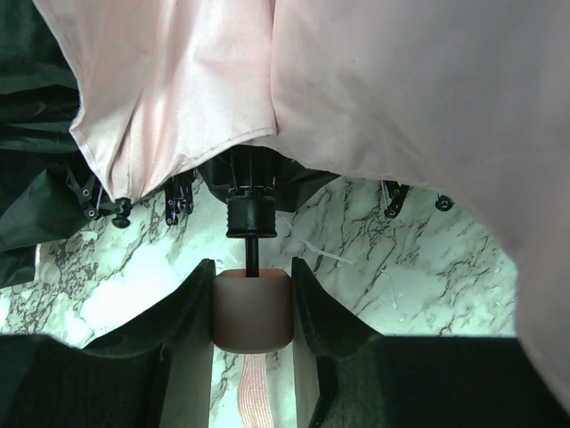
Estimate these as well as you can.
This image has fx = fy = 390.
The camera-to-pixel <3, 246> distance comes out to 16 cm.
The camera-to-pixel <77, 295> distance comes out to 20 cm.
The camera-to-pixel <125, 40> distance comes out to 12 cm.
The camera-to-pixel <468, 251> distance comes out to 18 cm.
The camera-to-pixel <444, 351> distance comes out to 4 cm.
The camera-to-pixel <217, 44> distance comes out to 11 cm.
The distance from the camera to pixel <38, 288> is 20 cm.
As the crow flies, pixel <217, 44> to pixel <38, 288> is 17 cm.
